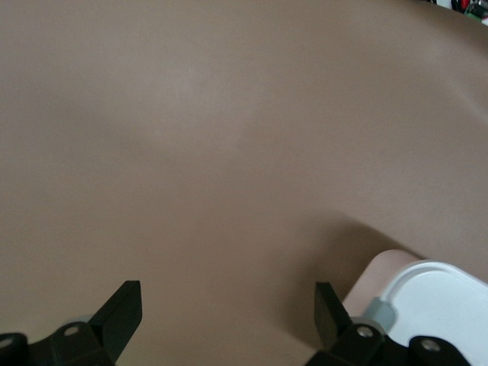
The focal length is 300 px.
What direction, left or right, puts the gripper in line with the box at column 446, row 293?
Right, as far as I can tell.

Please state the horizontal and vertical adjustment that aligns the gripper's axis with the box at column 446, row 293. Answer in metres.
Move the gripper 0.277 metres right and 0.101 metres down.

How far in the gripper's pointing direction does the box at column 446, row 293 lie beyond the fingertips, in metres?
Approximately 0.219 metres.

